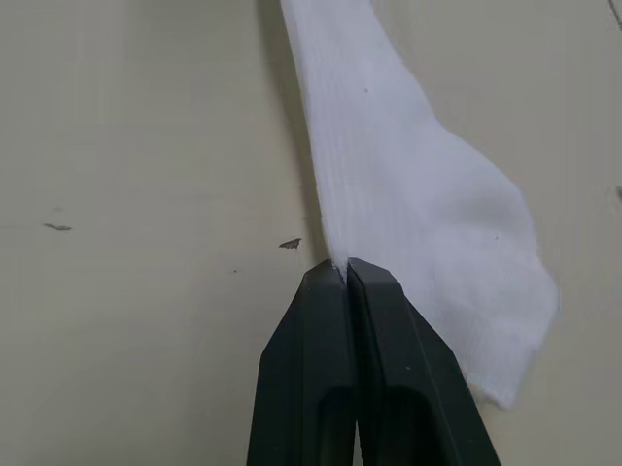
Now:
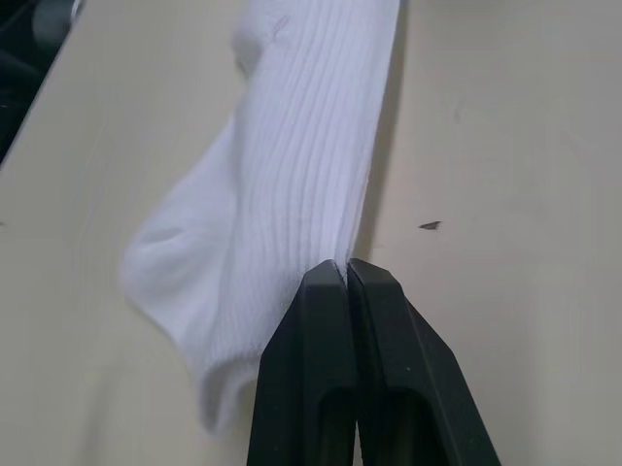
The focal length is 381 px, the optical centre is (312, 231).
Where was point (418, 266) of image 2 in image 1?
[278, 291]
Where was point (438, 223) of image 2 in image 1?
[298, 241]
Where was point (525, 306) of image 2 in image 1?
hidden
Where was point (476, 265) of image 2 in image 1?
hidden
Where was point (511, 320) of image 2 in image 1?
hidden
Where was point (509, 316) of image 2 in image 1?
hidden
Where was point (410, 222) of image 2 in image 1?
[264, 241]
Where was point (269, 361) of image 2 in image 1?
on the gripper
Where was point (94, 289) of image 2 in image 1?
out of view
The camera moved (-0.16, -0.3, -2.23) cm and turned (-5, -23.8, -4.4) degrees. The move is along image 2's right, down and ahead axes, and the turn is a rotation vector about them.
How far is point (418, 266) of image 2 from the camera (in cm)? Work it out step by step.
In image 1: (278, 291)
Lens distortion: small
With the camera's turn undone = (278, 291) rotated by (5, 23.8, 4.4) degrees = (437, 262)
Shift in x = 437 - 418 = 19 px
Pixels from centre = 437 - 312 = 125 px
Depth = (focal length * move right - pixels from centre * move ahead) / shift = (381 * (-0.16) - 125 * (-2.23)) / 19 = (-60.96 - (-278.75)) / 19 = 217.79 / 19 = 11.5 cm
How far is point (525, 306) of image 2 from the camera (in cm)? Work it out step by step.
In image 1: hidden, so can't triangulate
Estimated depth ≈ 11.9 cm
